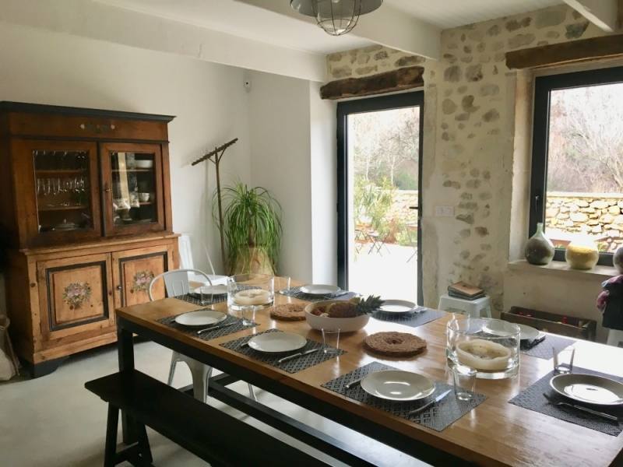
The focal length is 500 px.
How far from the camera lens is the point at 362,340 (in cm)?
211

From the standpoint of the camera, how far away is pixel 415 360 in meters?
1.90

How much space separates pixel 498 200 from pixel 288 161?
7.03 ft

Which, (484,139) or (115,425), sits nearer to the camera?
(115,425)

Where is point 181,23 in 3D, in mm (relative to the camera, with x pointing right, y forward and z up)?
(-946, 3662, 1523)

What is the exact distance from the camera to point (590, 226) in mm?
3701

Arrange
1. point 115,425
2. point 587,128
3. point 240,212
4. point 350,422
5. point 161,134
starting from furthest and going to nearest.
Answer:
point 240,212 > point 161,134 > point 587,128 > point 115,425 > point 350,422

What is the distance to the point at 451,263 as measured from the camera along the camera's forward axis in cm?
422

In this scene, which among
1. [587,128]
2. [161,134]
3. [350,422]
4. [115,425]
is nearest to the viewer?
[350,422]

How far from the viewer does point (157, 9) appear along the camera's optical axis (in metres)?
3.44

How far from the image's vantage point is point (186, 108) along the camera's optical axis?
16.1 feet

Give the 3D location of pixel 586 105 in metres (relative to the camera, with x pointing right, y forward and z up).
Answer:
(1.97, 3.61, 0.92)

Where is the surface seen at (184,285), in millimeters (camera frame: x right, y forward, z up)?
(-898, 3580, -367)

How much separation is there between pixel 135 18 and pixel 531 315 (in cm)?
352

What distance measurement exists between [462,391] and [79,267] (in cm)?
311

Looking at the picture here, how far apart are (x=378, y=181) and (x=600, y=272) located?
6.80 ft

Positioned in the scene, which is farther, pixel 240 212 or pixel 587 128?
pixel 240 212

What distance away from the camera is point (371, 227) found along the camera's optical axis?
5.01 metres

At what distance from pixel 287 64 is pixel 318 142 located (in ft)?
2.69

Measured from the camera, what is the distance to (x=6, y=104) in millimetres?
3383

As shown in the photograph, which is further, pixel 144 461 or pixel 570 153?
pixel 570 153

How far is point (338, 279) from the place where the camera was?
5340 millimetres

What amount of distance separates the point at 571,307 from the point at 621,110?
4.59 feet
